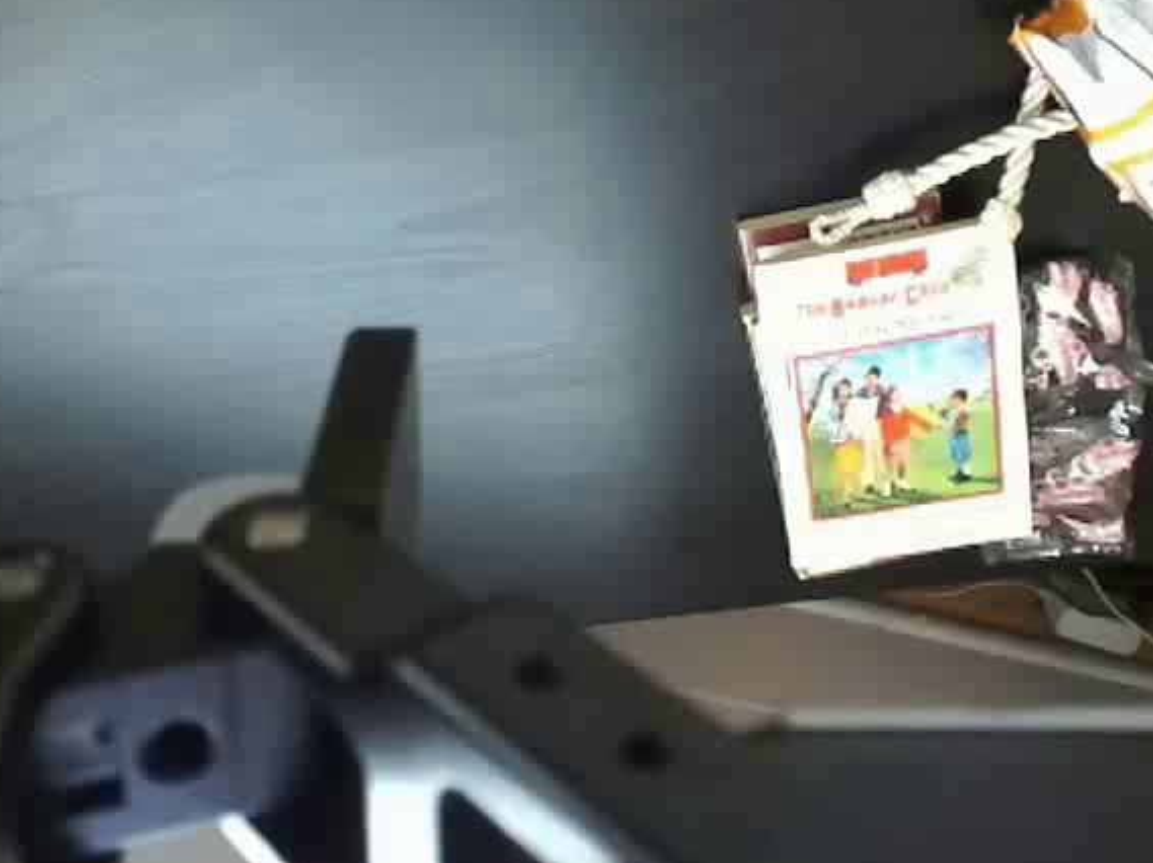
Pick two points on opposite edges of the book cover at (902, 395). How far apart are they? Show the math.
True span ~ 13.4 cm
Edge pixels: (767, 420), (1019, 375)
Apparent span = sqrt((1019 - 767)**2 + (420 - 375)**2) = 256 px
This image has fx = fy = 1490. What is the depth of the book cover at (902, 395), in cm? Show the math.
Depth = focal length * true span / apparent span = 1490 * 13.4 / 256 = 78.0 cm
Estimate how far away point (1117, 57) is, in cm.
68.6
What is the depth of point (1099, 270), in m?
0.780
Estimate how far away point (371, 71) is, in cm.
76.0
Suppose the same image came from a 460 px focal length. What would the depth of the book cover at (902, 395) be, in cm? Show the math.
Depth = focal length * true span / apparent span = 460 * 13.4 / 256 = 24.1 cm
